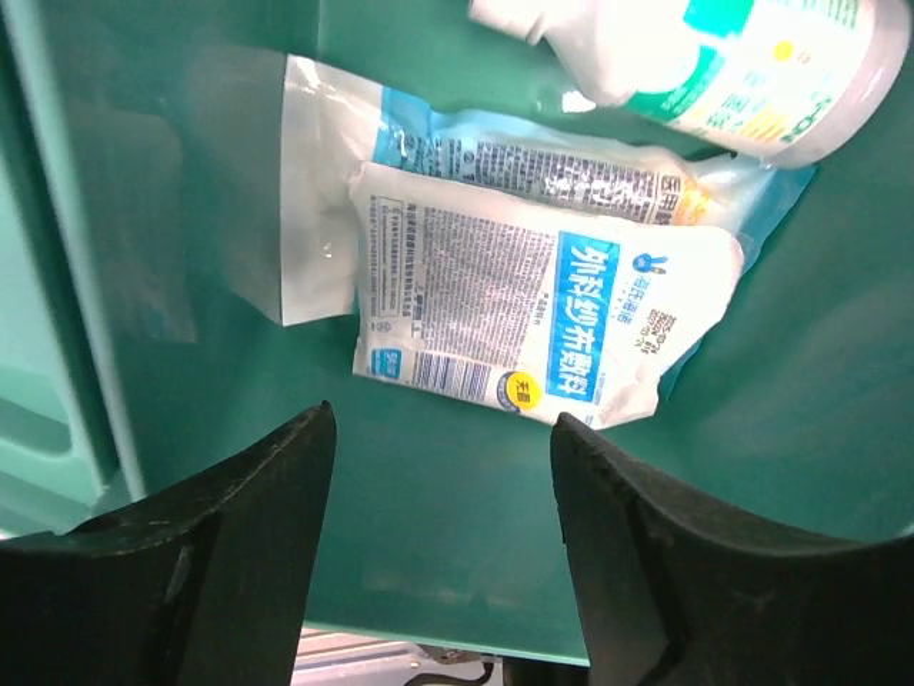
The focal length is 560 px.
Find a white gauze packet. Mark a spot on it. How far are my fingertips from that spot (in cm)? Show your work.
Where the fingertips would meet: pixel (439, 418), depth ≈ 14.9 cm
White gauze packet: pixel (509, 303), depth ≈ 17.5 cm
Forward = object depth − fingertip depth = 17.5 − 14.9 = 2.6 cm
Right of the fingertips ≈ 2.1 cm
Down from the fingertips ≈ -3.2 cm
Distance = √(forward² + right² + down²) = √(2.6² + 2.1² + (-3.2)²) = 4.6 cm
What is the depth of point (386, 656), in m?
0.466
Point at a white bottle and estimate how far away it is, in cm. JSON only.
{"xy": [776, 79], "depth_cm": 12.7}
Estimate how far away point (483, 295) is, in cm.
17.5
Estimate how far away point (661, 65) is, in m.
0.127
